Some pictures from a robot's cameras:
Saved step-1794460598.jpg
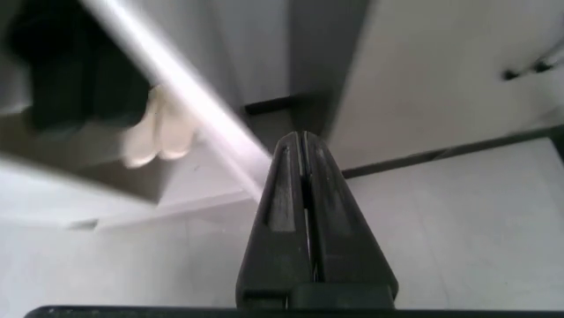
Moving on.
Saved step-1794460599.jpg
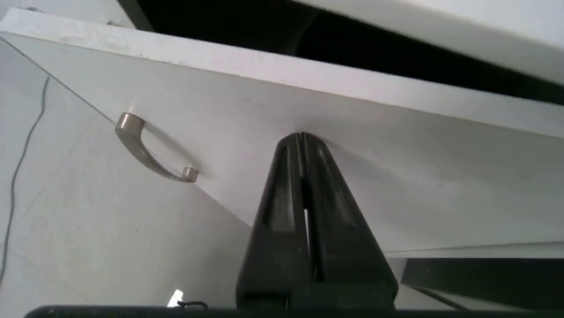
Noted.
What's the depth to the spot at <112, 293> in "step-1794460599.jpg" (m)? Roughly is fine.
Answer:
0.94 m
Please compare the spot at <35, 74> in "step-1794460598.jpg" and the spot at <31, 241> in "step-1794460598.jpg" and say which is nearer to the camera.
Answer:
the spot at <35, 74> in "step-1794460598.jpg"
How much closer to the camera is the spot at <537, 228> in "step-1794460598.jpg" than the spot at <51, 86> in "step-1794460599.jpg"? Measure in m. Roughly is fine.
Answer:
0.25 m
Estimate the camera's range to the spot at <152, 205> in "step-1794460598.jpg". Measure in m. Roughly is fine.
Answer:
0.84 m
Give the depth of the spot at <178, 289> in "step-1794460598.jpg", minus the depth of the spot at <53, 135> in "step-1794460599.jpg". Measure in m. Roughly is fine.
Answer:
-0.18 m
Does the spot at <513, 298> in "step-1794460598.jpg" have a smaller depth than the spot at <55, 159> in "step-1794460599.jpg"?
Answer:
yes
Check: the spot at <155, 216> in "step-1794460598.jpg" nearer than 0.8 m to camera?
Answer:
no
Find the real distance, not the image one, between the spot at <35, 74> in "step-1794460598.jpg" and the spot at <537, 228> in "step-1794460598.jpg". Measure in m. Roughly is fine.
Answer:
1.39 m
